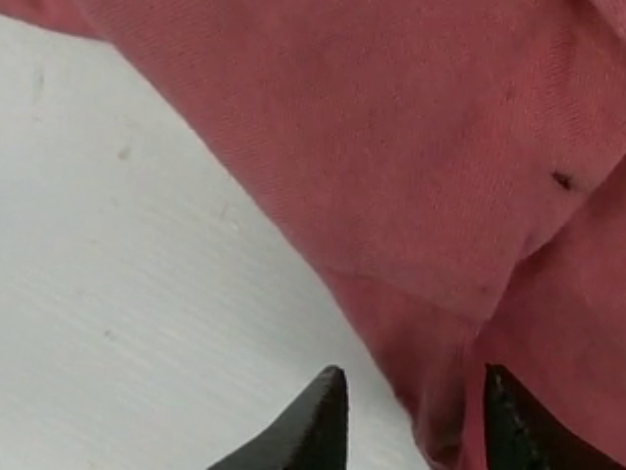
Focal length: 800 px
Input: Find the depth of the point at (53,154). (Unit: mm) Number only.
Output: 186
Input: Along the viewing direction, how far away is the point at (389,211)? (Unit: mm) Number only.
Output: 126
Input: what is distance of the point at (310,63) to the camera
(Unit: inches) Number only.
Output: 4.8
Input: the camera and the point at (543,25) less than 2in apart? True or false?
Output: False.
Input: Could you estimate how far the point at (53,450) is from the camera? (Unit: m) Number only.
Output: 0.214
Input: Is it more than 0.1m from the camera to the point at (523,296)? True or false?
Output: True.
